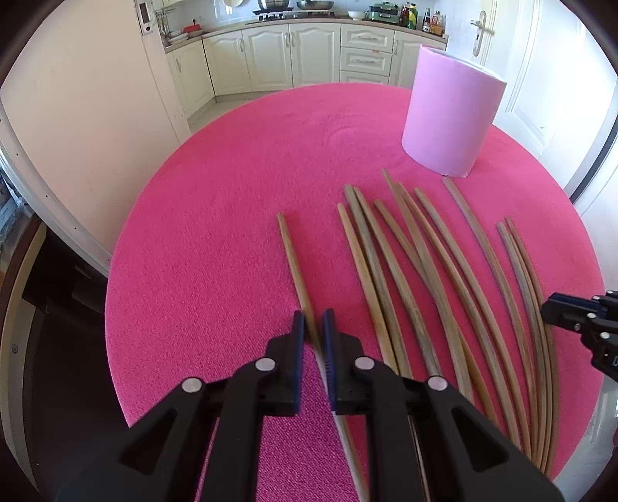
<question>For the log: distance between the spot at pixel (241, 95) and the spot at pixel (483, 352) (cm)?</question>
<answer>246.1 cm</answer>
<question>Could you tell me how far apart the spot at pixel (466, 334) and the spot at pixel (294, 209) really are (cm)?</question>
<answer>14.3 cm</answer>
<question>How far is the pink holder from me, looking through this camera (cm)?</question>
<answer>14.1 cm</answer>
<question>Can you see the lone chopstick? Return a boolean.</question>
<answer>True</answer>
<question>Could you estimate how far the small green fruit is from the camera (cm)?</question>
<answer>Small green fruit not visible</answer>
